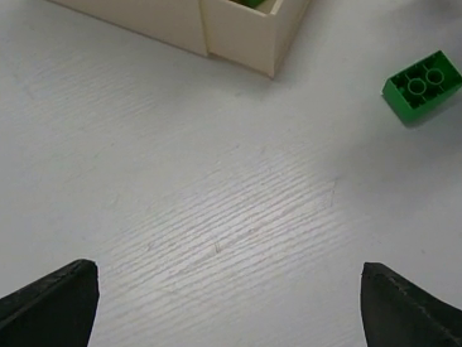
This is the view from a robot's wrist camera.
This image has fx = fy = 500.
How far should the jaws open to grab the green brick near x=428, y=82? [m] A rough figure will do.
0.04 m
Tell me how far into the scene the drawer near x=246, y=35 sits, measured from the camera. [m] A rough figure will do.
0.34 m
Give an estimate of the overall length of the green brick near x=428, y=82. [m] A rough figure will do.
0.05 m
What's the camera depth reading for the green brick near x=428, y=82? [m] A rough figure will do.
0.36 m
